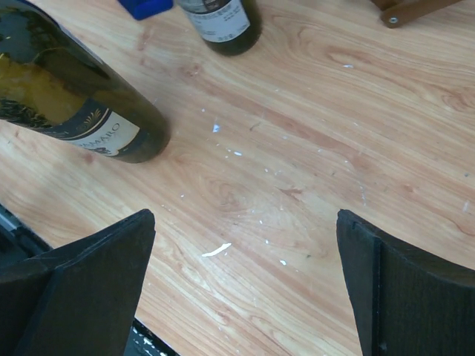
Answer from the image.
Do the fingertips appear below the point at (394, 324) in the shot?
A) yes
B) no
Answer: B)
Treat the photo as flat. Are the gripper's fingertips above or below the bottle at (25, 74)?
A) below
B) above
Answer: A)
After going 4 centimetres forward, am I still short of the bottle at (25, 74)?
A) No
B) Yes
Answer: B)
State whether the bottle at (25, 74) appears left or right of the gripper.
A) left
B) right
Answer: A)
